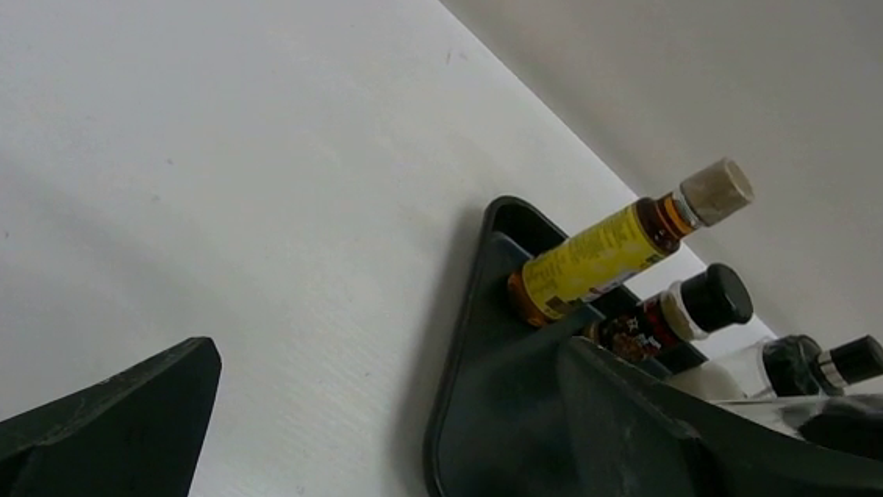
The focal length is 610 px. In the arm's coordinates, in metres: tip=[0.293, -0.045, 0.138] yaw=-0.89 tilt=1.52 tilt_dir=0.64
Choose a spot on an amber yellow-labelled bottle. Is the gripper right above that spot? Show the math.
Amber yellow-labelled bottle: at (632, 239)
Going straight down, the gripper lands at: (186, 480)
Error right in the image ≈ 0.184 m
Error up in the image ≈ 0.143 m
Image right, in the arm's axes = (cos(yaw), sin(yaw)) = (cos(-0.89), sin(-0.89)) = (0.629, -0.777)
Image up, in the arm's axes = (-sin(yaw), cos(yaw)) = (0.777, 0.629)
Move = error right × image right + error up × image up = 0.184 × (0.629, -0.777) + 0.143 × (0.777, 0.629) = (0.227, -0.053) m
New position = tip + move = (0.293, -0.045) + (0.227, -0.053) = (0.520, -0.098) m
Distance to move = √(0.227² + (-0.053)²) = 0.233 m
Lined up (within 0.02 m)? 0.233 ≥ 0.02, so no
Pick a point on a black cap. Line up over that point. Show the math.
Black cap: at (716, 297)
Going straight down, the gripper lands at: (186, 480)
Error right in the image ≈ 0.253 m
Error up in the image ≈ 0.128 m
Image right, in the arm's axes = (cos(yaw), sin(yaw)) = (cos(-0.89), sin(-0.89)) = (0.629, -0.777)
Image up, in the arm's axes = (-sin(yaw), cos(yaw)) = (0.777, 0.629)
Move = error right × image right + error up × image up = 0.253 × (0.629, -0.777) + 0.128 × (0.777, 0.629) = (0.259, -0.116) m
New position = tip + move = (0.293, -0.045) + (0.259, -0.116) = (0.552, -0.161) m
Distance to move = √(0.259² + (-0.116)²) = 0.284 m
Lined up before moving (within 0.02 m)? 0.284 ≥ 0.02, so no
